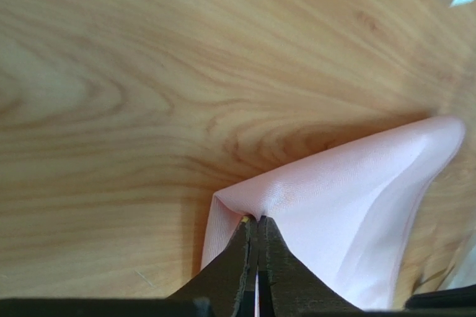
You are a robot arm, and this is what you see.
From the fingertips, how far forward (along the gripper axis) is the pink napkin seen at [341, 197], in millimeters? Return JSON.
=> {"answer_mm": 62}
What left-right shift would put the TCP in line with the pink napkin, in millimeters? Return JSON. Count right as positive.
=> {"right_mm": 48}
